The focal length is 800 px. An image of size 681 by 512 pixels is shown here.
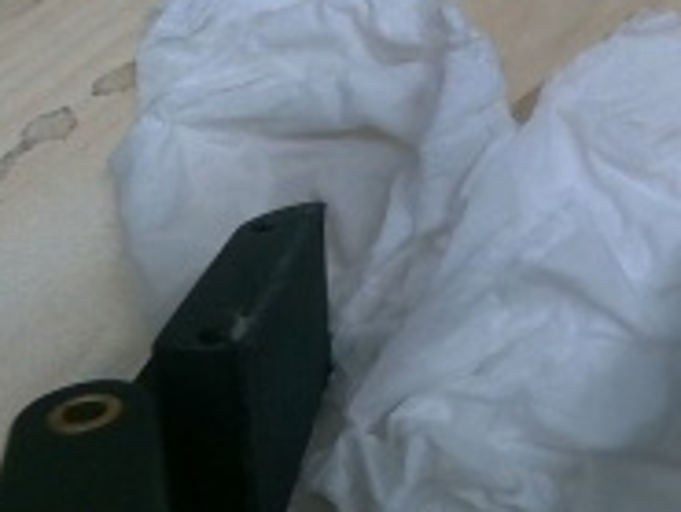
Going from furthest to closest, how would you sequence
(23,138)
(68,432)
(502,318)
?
(23,138) → (502,318) → (68,432)

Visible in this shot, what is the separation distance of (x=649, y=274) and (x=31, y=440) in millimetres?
64

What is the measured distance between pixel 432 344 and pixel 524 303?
0.037 feet

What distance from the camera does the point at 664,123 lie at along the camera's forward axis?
95 millimetres

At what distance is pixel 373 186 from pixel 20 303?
5.2cm

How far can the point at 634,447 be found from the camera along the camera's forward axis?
84 millimetres

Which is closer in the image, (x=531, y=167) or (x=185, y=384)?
(x=185, y=384)

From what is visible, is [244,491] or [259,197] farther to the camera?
[259,197]

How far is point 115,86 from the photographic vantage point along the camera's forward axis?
12.4cm

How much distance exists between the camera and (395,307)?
0.093 meters

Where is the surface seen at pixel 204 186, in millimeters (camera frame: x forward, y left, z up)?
(100, 16, 9)

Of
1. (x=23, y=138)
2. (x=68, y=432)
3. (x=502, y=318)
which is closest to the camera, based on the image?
(x=68, y=432)

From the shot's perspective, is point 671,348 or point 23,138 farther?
point 23,138

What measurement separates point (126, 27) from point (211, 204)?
0.144ft

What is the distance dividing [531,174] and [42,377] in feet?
0.227

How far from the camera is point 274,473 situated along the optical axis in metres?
0.075

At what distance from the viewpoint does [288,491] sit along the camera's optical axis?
0.258ft

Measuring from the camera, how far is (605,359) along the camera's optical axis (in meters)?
0.086

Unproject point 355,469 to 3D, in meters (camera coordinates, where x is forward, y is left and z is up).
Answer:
(0.086, -0.002, -0.022)

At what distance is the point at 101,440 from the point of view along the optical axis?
0.066 meters

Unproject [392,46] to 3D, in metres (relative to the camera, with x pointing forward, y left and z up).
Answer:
(0.103, -0.007, 0.027)

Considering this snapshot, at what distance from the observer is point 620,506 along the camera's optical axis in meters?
0.084
